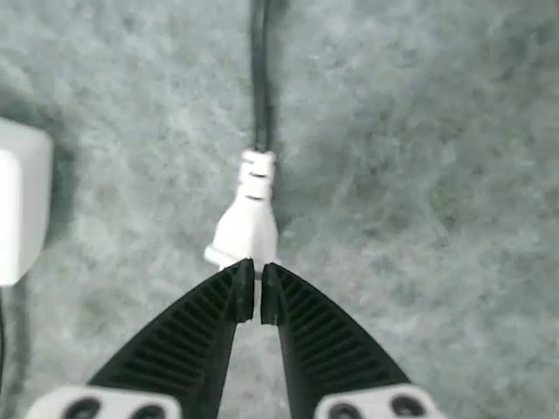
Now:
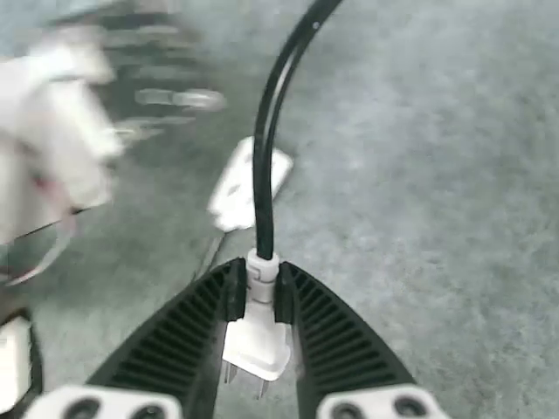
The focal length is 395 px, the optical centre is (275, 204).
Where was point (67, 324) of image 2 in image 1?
out of view
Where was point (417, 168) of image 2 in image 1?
[304, 129]
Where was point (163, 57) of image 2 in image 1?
out of view
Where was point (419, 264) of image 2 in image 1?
[351, 287]
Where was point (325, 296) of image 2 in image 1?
on the gripper
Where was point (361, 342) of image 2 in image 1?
on the gripper
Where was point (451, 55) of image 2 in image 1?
out of view
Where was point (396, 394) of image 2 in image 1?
on the gripper
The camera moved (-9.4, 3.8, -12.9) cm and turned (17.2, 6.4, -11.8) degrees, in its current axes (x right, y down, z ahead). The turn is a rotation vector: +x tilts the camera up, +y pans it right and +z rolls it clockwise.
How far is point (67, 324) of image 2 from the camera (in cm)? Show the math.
Match in image 1: out of view, so can't triangulate
Depth by eye ≈ 27.0 cm
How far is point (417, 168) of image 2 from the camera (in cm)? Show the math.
Match in image 1: (304, 129)
Lens distortion: small
Corrected for the turn = (304, 129) rotated by (-17.2, -6.4, 11.8) degrees = (262, 251)
Parallax in x = 262 - 417 = -155 px
Pixels from centre = 262 - 275 = -13 px
Depth = (focal length × move right - pixels from centre × move ahead) / parallax = (395 × (-9.4) - (-13) × (-12.9)) / (-155) = (-3713 - 167.7) / (-155) = -3880.7 / (-155) = 25.0 cm
